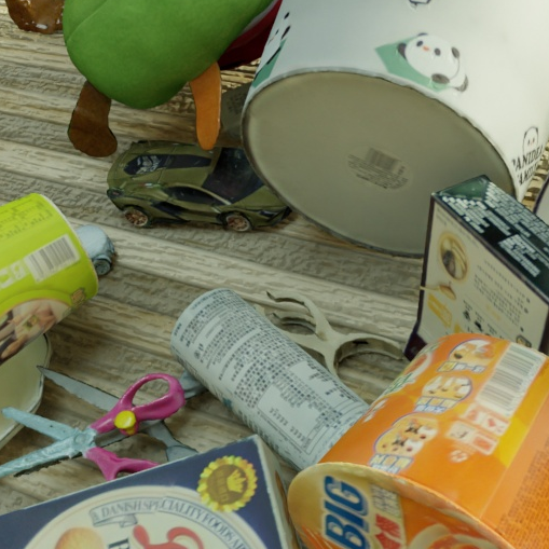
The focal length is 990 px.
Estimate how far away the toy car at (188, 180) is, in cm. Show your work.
Edge pixels: (106, 195), (283, 202)
Real size ≈ 13.6 cm
Size in the image = √((283 - 106)² + (202 - 195)²) = 177 px
Distance = focal length × real size / size in the image = 990 × 13.6 / 177 = 76.1 cm
